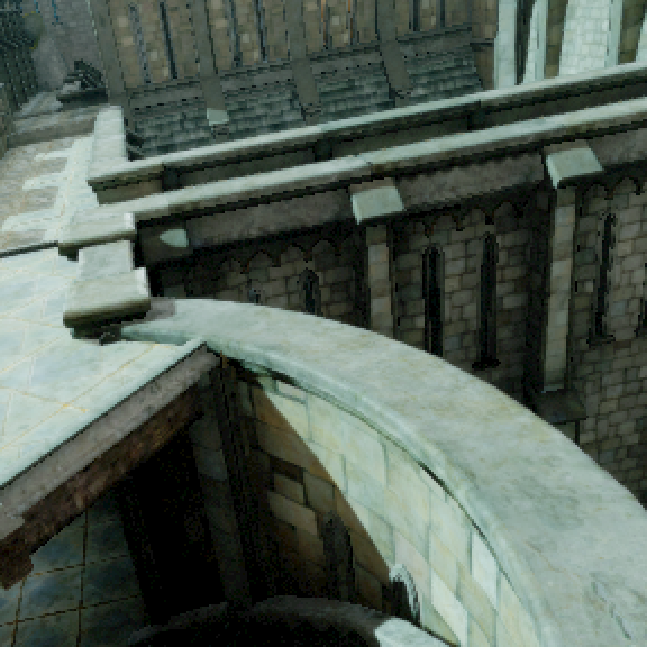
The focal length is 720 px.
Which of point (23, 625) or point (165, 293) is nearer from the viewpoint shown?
point (23, 625)

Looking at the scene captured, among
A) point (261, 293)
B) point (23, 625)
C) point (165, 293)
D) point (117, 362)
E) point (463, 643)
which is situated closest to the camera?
point (463, 643)

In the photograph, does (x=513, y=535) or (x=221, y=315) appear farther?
(x=221, y=315)

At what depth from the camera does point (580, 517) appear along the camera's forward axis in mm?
4155

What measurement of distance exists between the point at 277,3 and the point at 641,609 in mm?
25218

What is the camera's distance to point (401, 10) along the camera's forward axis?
26.7m

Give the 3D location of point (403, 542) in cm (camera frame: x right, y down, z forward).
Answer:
(63, 183, 599)

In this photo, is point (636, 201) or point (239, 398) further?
point (636, 201)

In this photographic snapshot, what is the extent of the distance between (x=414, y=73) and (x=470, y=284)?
15899 millimetres

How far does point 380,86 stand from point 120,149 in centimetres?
1333

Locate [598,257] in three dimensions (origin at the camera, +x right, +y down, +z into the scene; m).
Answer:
(4.80, -1.11, 13.95)

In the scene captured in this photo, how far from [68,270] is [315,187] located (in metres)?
4.21

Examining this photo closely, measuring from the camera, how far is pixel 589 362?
585 inches

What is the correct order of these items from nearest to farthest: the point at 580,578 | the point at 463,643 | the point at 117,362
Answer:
1. the point at 580,578
2. the point at 463,643
3. the point at 117,362

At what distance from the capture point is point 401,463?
5.63 metres

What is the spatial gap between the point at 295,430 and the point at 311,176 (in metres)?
5.85

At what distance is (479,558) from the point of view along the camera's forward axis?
15.8ft

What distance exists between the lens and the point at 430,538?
5505mm

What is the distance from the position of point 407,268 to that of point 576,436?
15.6ft

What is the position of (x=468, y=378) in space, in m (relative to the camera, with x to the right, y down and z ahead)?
(1.05, 0.44, 5.65)

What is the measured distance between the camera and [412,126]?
15181mm

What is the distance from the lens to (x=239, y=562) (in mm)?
7589

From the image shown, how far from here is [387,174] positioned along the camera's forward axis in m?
12.0
